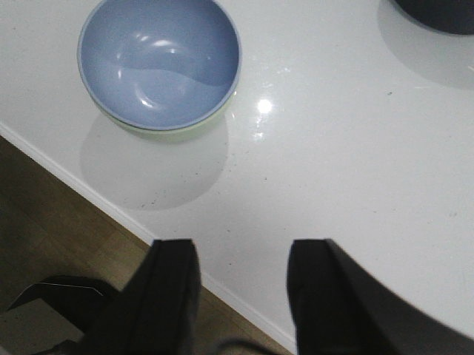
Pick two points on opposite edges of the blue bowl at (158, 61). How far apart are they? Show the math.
Physical size: about 13.2 cm
Edge pixels: (78, 65), (239, 65)
Apparent size = 239 - 78 = 161 px
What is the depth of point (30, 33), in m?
0.401
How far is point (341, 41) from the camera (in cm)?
41.9
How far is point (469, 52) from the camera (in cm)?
42.2
